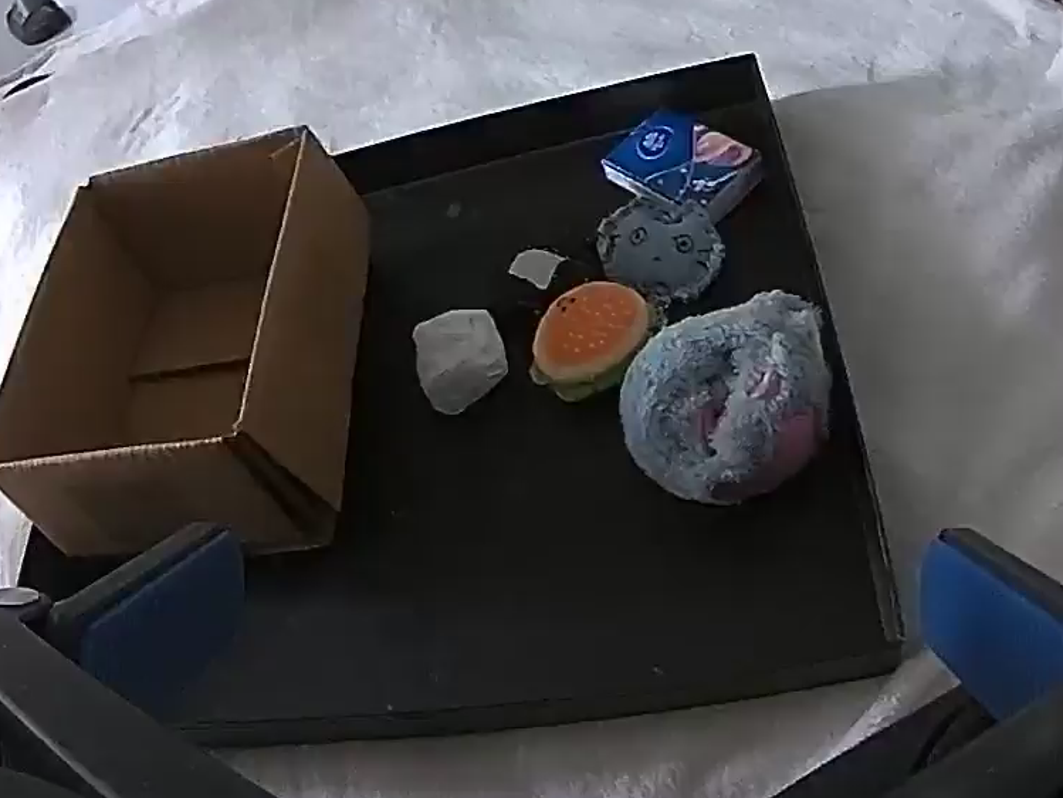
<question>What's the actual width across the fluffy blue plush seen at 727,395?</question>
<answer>82 millimetres</answer>
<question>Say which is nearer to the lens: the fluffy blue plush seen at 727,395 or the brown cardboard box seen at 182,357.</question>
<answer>the fluffy blue plush</answer>
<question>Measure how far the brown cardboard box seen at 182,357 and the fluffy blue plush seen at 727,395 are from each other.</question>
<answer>302 millimetres</answer>
